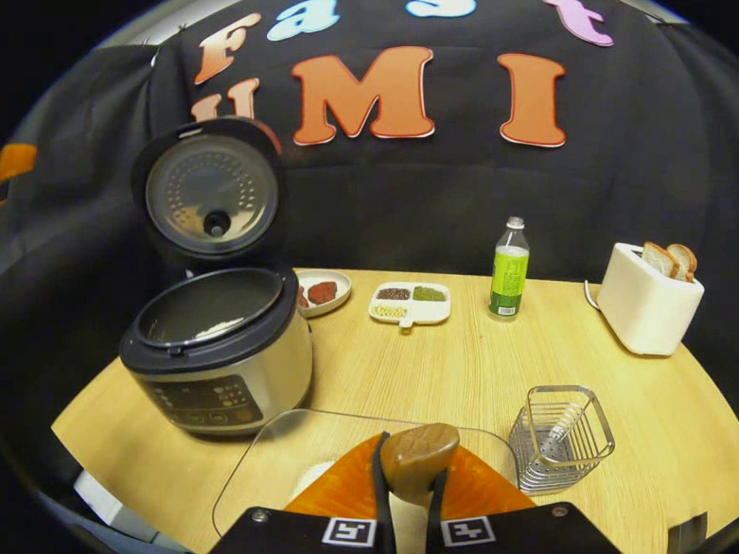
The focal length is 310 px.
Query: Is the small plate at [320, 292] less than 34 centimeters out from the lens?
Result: nope
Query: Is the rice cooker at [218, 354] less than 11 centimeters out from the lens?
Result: nope
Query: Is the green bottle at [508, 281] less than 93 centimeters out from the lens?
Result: yep
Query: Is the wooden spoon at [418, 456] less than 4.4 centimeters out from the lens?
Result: nope
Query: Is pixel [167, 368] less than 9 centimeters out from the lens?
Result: nope
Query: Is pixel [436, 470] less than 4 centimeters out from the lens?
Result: nope
